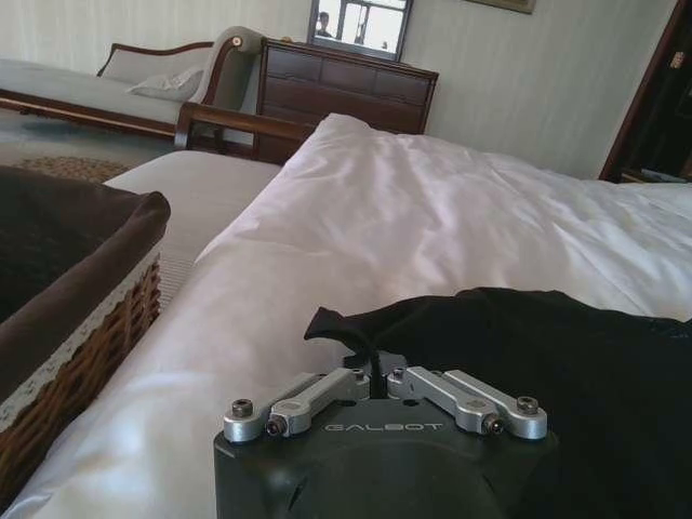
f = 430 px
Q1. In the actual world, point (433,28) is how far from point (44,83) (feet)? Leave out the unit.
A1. 8

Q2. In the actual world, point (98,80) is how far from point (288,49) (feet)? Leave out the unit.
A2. 4

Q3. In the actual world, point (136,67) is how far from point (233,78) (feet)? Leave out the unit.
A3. 3

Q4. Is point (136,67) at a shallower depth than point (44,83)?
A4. No.

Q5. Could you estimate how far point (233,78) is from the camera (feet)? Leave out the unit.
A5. 9

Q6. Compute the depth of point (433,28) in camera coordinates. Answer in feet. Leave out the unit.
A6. 10

